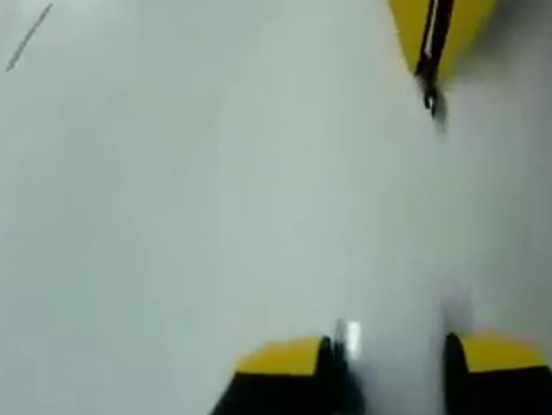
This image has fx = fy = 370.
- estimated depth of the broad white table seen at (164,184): 197 mm
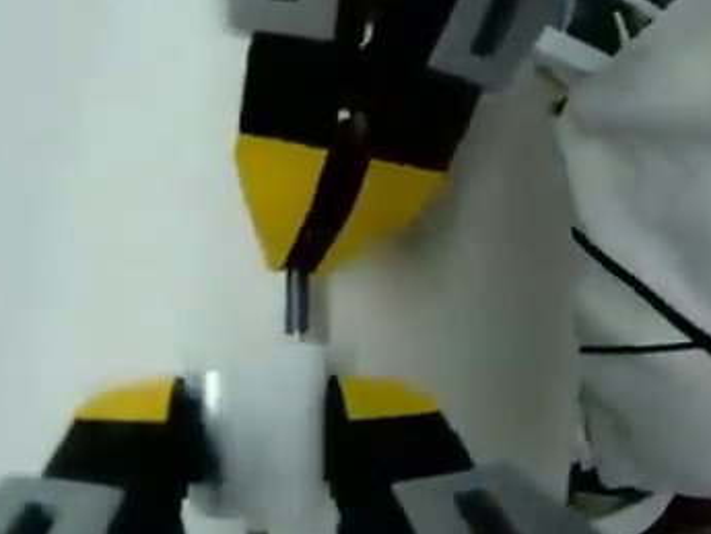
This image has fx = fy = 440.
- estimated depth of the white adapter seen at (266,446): 99 mm
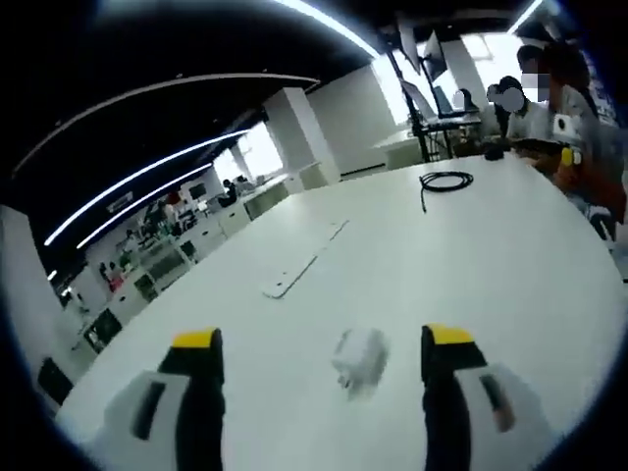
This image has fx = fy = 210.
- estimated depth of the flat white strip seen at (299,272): 400 mm
